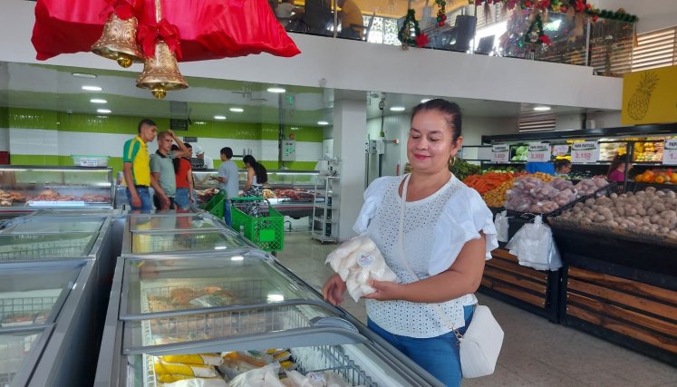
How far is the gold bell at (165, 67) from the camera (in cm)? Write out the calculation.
Endpoints: (158, 41), (179, 89)
Physical size: about 25.3 cm
Apparent size = sqrt((179 - 158)^2 + (89 - 41)^2) = 52 px
Focal length: about 450 px
Depth = focal length * physical size / apparent size = 450 * 25.3 / 52 = 218.9 cm
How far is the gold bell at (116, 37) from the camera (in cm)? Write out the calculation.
Endpoints: (119, 18), (119, 65)
Physical size: about 20.7 cm
Apparent size = 65 - 18 = 47 px
Depth = focal length * physical size / apparent size = 450 * 20.7 / 47 = 198.2 cm
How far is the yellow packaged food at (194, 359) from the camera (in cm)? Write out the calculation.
Endpoints: (160, 359), (222, 359)
Physical size: about 18.8 cm
Apparent size = 222 - 160 = 62 px
Depth = focal length * physical size / apparent size = 450 * 18.8 / 62 = 136.5 cm
